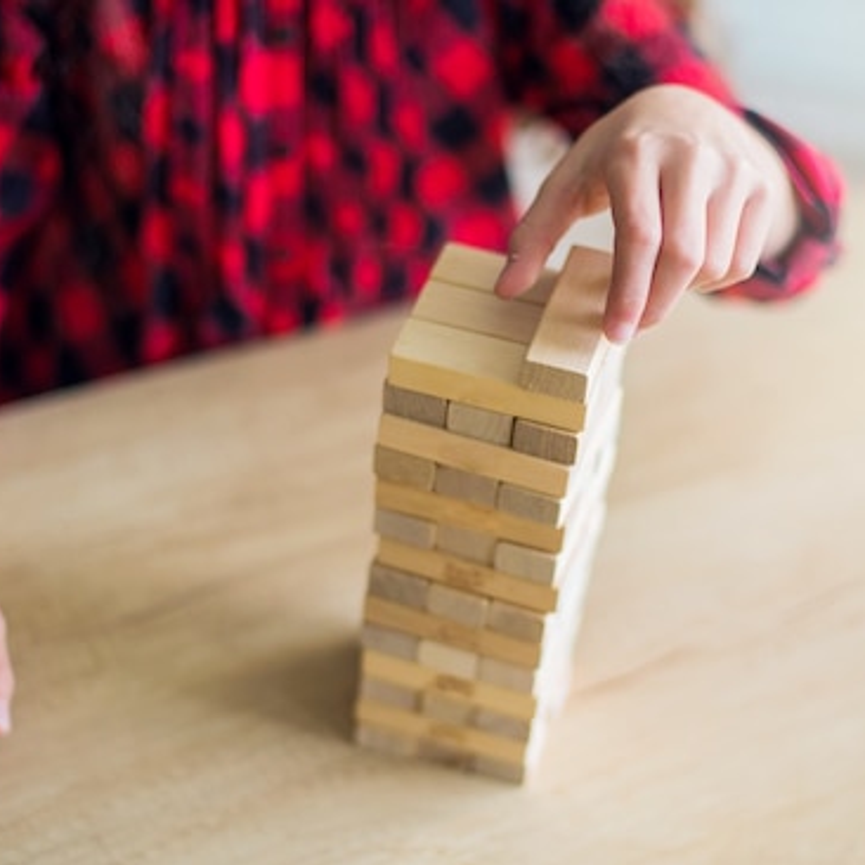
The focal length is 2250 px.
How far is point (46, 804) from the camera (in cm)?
91.7
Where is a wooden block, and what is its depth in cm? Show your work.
Location: (471, 457)
Edge pixels: (379, 433), (568, 483)
Size in the image = √((568 - 379)² + (483 - 433)²) = 196 px
True size ≈ 7.4 cm
Distance from the camera = focal length · true size / size in the image = 2250 · 7.4 / 196 = 84.9 cm
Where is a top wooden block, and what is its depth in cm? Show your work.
Location: (570, 329)
Edge pixels: (551, 395), (594, 251)
Size in the image = √((594 - 551)² + (395 - 251)²) = 150 px
True size ≈ 5.6 cm
Distance from the camera = focal length · true size / size in the image = 2250 · 5.6 / 150 = 84.0 cm
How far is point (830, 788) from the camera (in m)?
0.94
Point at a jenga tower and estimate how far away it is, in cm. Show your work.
Location: (488, 511)
Edge pixels: (450, 762), (502, 261)
Size in the image = √((502 - 450)² + (762 - 261)²) = 504 px
True size ≈ 19.5 cm
Distance from the camera = focal length · true size / size in the image = 2250 · 19.5 / 504 = 87.1 cm
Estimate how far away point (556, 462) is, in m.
0.84
